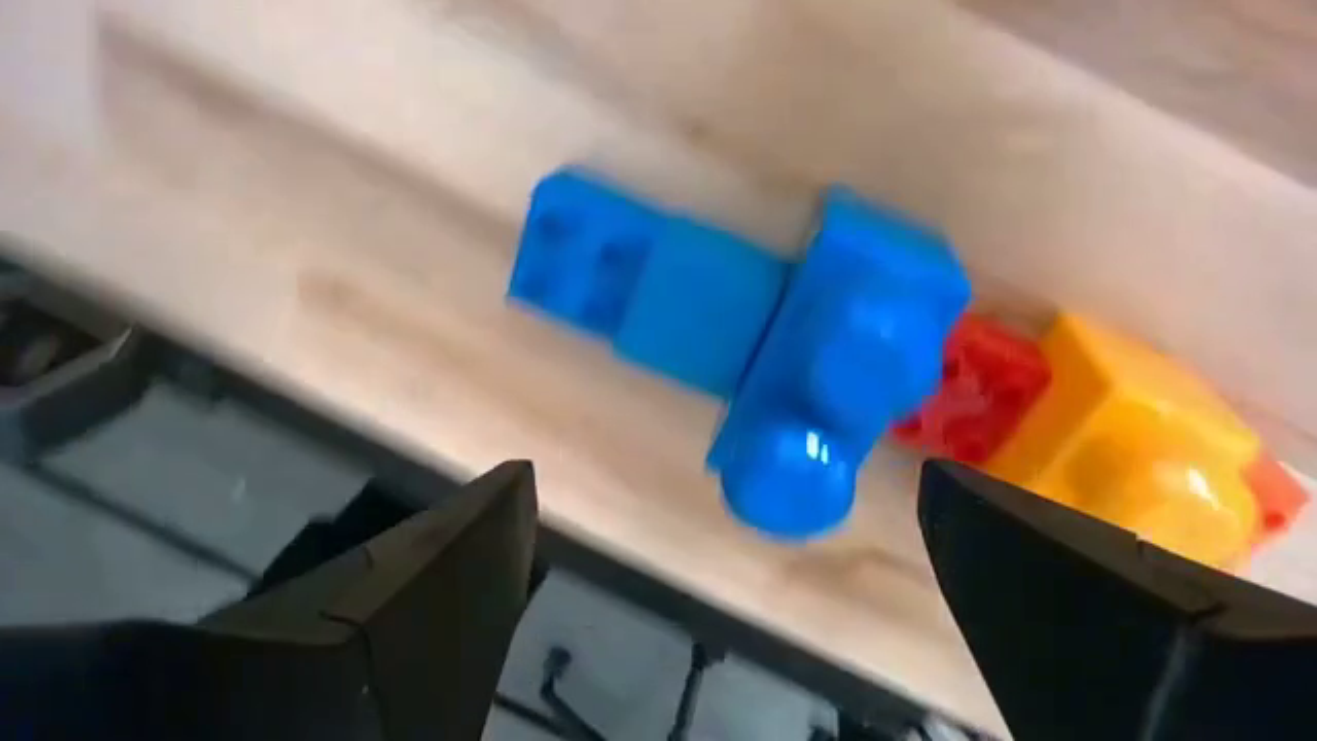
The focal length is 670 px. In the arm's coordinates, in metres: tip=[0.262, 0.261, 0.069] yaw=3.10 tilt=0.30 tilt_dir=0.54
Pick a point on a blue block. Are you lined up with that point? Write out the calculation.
Blue block: at (844, 373)
Where the gripper would land: (762, 391)
Error right in the image ≈ 0.016 m
Error up in the image ≈ 0.010 m
Image right, in the arm's axes = (cos(yaw), sin(yaw)) = (cos(3.10), sin(3.10)) = (-0.999, 0.042)
Image up, in the arm's axes = (-sin(yaw), cos(yaw)) = (-0.042, -0.999)
Move = error right · image right + error up · image up = 0.016 · (-0.999, 0.042) + 0.010 · (-0.042, -0.999) = (-0.016, -0.009) m
Goal = tip + move = (0.262, 0.261) + (-0.016, -0.009) = (0.246, 0.252) m
Length of the move = √((-0.016)² + (-0.009)²) = 0.018 m
Lined up (within 0.02 m)? 0.018 < 0.02, so yes
